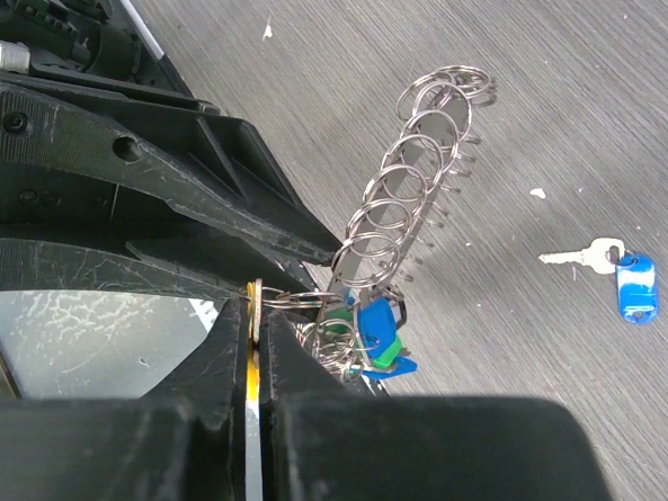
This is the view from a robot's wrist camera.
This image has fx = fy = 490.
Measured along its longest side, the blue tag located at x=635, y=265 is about 50 millimeters.
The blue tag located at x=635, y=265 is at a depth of 337 millimeters.
